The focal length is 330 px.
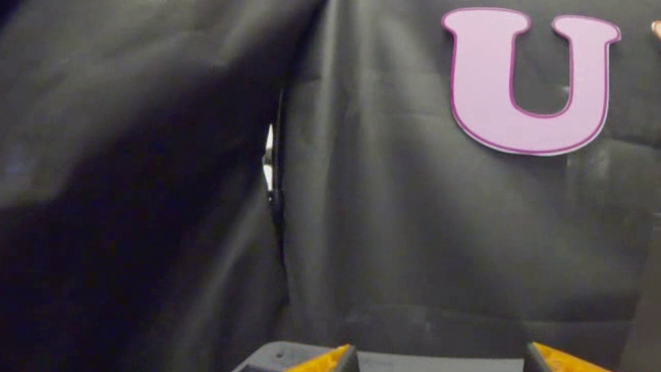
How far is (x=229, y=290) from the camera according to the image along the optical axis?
420mm

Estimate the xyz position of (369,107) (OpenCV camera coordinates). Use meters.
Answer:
(0.059, -0.152, 0.553)

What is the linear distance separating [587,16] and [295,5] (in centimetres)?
49.9

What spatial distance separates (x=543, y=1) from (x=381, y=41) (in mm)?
314

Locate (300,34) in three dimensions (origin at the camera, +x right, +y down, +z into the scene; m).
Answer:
(-0.065, -0.260, 0.464)

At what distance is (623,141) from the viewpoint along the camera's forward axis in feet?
1.286

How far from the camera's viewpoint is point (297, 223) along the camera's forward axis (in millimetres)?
484

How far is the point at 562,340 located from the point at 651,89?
1.856 feet

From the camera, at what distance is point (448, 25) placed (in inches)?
20.05

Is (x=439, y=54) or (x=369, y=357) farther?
(x=439, y=54)

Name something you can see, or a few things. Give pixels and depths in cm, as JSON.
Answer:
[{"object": "black cloth wall", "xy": [451, 240], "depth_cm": 50.9}]

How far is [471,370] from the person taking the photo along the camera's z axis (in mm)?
291

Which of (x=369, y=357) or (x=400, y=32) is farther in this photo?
(x=400, y=32)

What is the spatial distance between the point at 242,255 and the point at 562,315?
1.759 feet

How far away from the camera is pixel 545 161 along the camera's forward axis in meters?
0.456

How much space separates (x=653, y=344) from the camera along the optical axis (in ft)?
0.505

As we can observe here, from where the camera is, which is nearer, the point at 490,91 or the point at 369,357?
the point at 369,357

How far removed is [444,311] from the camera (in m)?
0.507
